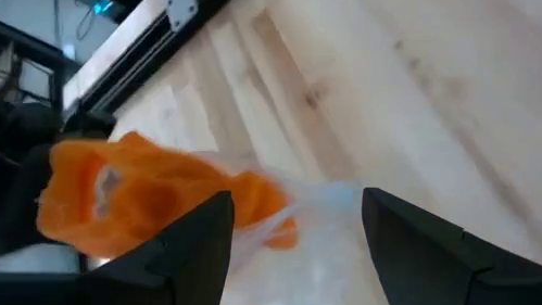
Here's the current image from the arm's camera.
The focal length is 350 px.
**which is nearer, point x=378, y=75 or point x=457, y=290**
point x=457, y=290

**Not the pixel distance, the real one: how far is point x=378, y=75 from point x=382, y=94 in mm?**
around 21 millimetres

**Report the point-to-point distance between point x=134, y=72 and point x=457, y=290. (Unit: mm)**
around 587 millimetres

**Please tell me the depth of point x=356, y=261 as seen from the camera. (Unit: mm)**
around 294 millimetres

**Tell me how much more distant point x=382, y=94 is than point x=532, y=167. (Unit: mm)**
around 78 millimetres

